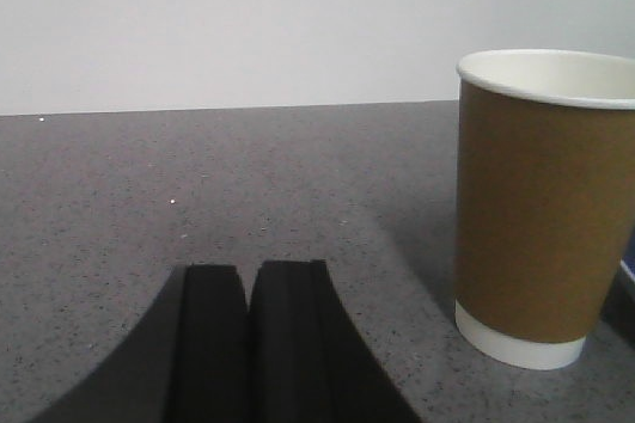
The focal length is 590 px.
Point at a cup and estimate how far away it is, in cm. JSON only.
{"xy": [550, 194], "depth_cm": 23.2}
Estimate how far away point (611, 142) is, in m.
0.215
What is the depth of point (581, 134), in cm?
21.7
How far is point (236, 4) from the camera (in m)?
0.607
